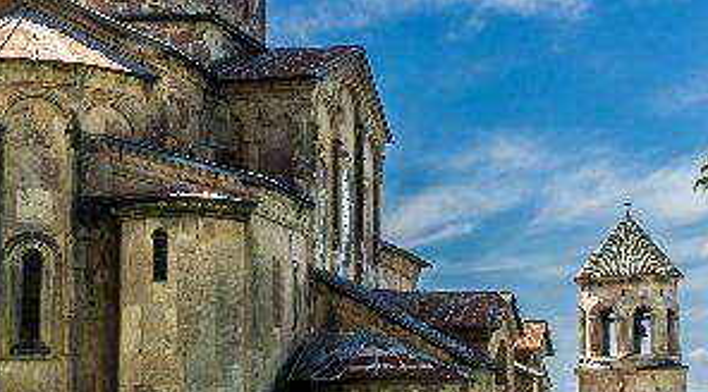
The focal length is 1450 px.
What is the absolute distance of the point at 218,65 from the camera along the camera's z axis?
31.3 m

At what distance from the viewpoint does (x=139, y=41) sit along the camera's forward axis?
27817 millimetres

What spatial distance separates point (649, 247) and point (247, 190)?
24.6 m

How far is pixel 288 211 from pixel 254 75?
419 cm

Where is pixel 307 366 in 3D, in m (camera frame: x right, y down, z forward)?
(-0.88, 3.22, 27.78)

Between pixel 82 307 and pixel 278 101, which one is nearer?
pixel 82 307

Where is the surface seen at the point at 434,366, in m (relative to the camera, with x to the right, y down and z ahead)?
(1.48, 3.14, 27.04)

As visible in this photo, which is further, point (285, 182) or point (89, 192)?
point (285, 182)

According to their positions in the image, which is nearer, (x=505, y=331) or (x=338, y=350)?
(x=338, y=350)

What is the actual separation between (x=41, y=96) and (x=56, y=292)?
338 cm

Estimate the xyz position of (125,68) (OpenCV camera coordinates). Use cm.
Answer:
(-410, -230, 2614)

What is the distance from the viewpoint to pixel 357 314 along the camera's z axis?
29.8m

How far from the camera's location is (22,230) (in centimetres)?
2521

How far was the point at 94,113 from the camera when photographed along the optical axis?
2593 centimetres

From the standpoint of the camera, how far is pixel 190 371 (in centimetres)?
2479

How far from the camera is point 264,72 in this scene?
3078cm

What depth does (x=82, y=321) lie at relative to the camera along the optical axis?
25.4 meters

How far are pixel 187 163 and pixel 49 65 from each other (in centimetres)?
292

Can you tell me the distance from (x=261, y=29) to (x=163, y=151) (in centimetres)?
853

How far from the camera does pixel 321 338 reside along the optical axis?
29043 mm

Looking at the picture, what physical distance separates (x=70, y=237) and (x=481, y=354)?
1127 centimetres
